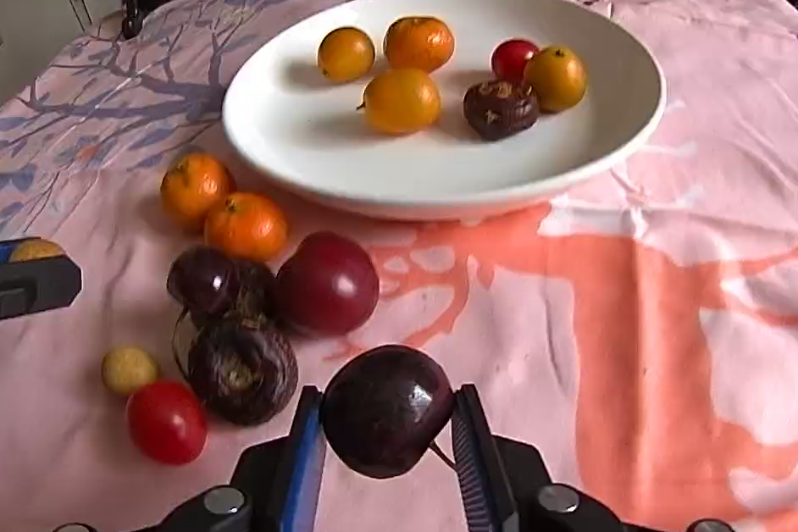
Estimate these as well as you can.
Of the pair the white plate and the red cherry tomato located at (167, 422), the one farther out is the white plate.
